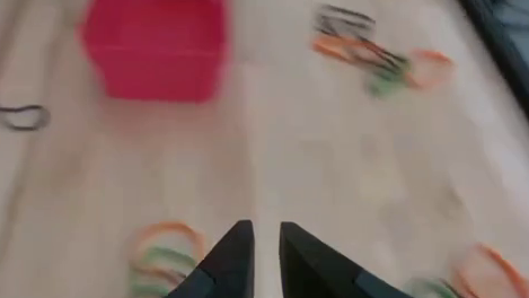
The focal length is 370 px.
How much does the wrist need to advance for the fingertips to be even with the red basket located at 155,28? 13.6 inches.
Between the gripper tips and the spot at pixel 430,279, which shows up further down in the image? The spot at pixel 430,279.
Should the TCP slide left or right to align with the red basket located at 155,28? Left.
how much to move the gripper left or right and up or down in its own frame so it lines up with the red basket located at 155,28 Left by 3.9 inches, then up by 2.6 inches.
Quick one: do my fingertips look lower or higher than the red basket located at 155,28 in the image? Lower.
